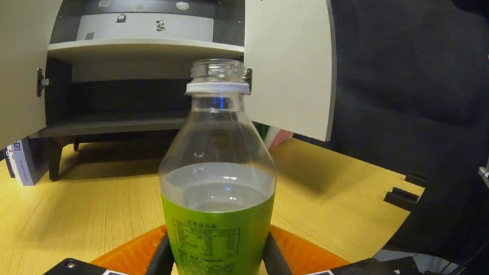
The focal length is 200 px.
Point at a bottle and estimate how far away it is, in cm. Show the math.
Pixel: (218, 170)
Endpoints: (161, 189), (276, 178)
Size in pixels = √((276 − 161)² + (189 − 178)²) = 116 px
Physical size ≈ 5.7 cm
Distance from the camera = focal length × physical size ÷ size in pixels = 200 × 5.7 ÷ 116 = 9.8 cm
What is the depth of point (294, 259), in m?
0.087
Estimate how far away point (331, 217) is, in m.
0.277
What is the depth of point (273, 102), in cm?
37.1
